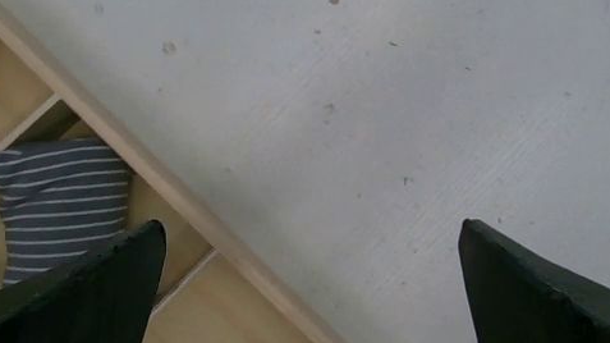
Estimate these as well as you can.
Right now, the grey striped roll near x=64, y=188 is 159 millimeters from the gripper tips.
